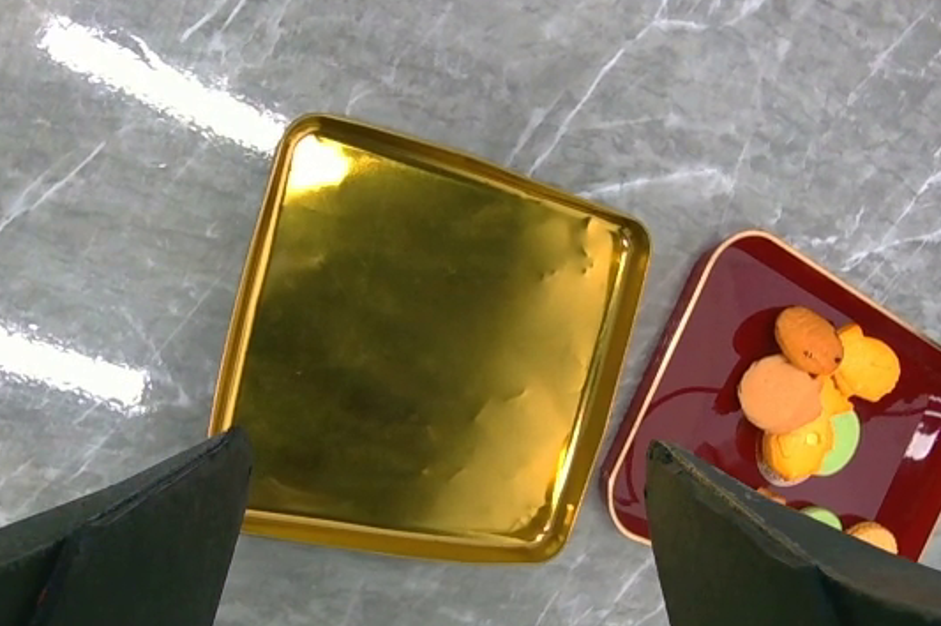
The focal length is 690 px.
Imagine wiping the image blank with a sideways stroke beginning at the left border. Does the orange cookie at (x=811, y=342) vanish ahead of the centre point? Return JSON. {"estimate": "no"}
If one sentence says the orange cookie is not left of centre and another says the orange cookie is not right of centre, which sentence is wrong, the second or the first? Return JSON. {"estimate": "the second"}
